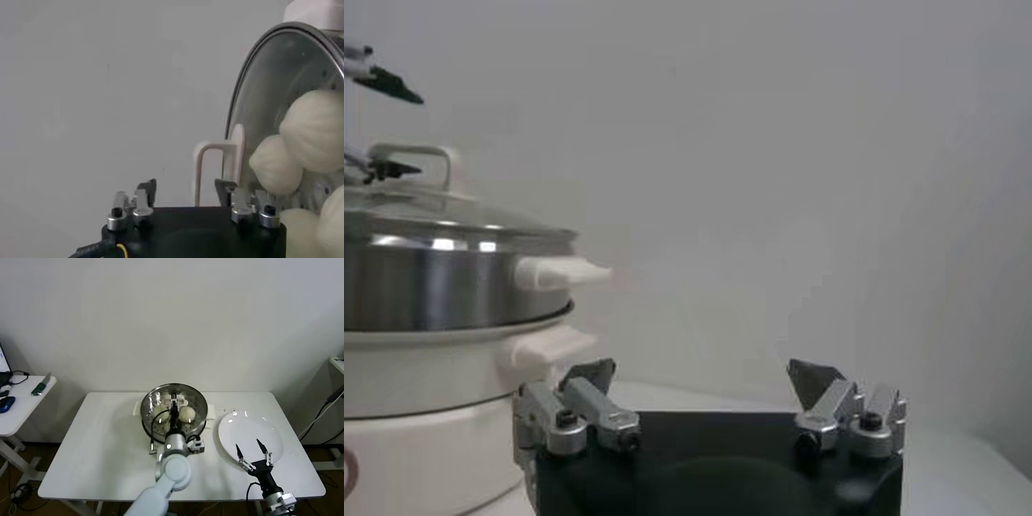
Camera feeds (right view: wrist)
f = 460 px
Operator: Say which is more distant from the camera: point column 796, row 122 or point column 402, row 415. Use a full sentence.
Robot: Comparing point column 796, row 122 with point column 402, row 415, the object at greater depth is point column 796, row 122.
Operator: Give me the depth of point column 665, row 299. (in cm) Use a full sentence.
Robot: Along the camera's viewing axis, point column 665, row 299 is 68.3 centimetres out.
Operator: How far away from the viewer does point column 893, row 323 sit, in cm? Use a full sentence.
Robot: In this image, the depth of point column 893, row 323 is roughly 62.9 centimetres.
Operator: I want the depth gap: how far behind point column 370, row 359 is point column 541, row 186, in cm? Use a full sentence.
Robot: Point column 541, row 186 is farther from the camera than point column 370, row 359 by 43.1 centimetres.
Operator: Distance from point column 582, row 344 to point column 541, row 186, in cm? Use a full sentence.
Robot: From point column 541, row 186 to point column 582, row 344 it is 40.5 centimetres.
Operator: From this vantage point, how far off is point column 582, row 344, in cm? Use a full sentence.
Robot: The depth at point column 582, row 344 is 38.2 centimetres.
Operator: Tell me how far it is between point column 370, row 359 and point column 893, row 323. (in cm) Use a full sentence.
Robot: The distance of point column 370, row 359 from point column 893, row 323 is about 59.3 centimetres.
